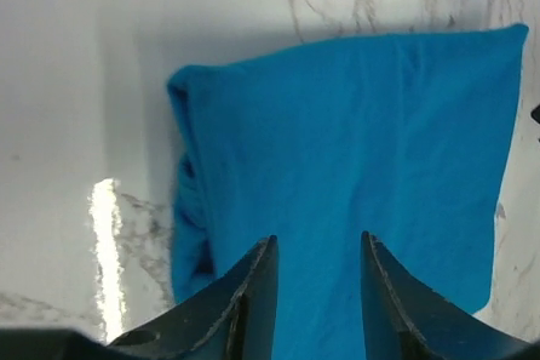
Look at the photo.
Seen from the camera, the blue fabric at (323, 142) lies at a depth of 20.6 cm.
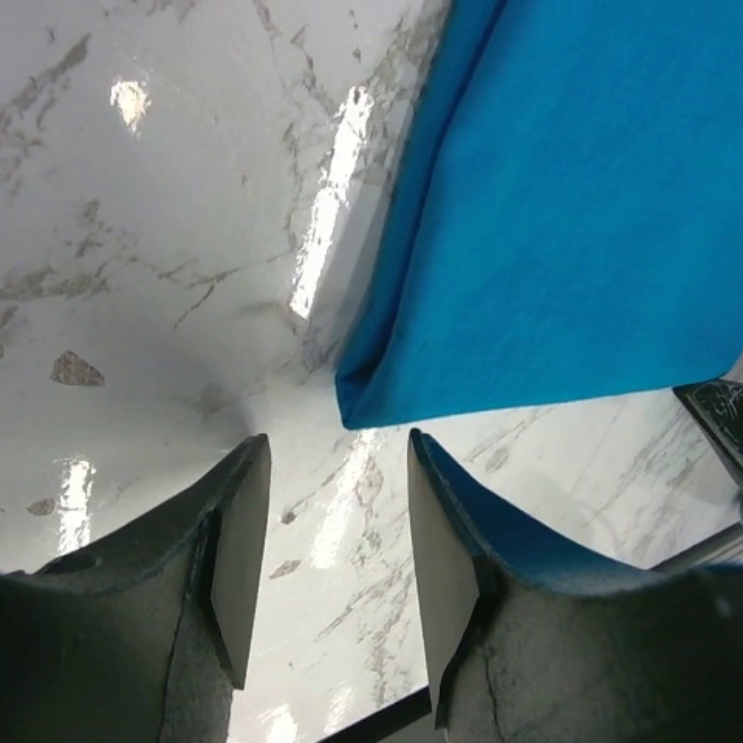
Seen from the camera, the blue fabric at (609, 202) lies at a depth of 16.4 cm.
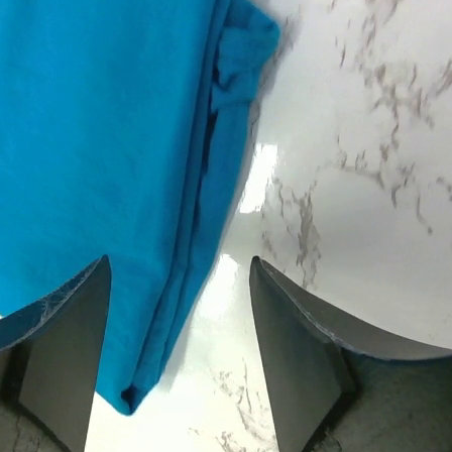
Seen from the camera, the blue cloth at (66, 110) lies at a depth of 17.2 cm.
